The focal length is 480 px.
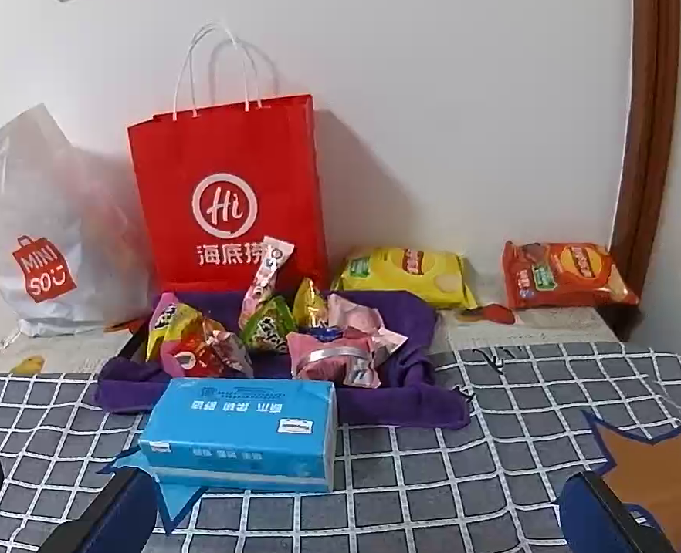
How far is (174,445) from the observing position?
13.40 inches

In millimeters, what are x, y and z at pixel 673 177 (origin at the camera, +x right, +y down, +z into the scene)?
(465, -156, 545)

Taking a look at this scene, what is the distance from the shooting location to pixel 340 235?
69.7cm

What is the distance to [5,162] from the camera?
46.2cm

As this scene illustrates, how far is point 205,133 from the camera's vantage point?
527 millimetres

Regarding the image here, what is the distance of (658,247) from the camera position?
598 millimetres

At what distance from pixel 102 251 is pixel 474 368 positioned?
486 mm

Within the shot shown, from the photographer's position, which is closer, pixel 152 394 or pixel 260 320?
pixel 152 394

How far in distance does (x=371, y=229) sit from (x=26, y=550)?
0.588m

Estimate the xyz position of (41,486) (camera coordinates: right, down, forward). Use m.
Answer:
(-0.288, 0.187, 0.353)

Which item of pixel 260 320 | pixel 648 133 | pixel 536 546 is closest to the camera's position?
pixel 536 546

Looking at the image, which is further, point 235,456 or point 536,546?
point 235,456

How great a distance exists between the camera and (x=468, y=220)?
0.681 m

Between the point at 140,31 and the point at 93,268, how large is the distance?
33.4 centimetres

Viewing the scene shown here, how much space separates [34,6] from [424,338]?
73.4 cm

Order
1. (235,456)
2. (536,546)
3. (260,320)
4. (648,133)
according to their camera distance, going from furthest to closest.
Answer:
(648,133) > (260,320) > (235,456) > (536,546)

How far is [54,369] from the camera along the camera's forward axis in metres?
0.532

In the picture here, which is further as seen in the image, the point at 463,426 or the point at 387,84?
the point at 387,84

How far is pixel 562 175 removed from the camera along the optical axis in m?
0.641

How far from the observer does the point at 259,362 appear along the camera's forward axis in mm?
518

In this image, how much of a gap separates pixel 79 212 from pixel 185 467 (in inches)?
14.64

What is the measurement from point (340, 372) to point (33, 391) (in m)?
0.373

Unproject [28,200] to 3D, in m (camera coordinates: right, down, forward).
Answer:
(-0.389, -0.108, 0.500)
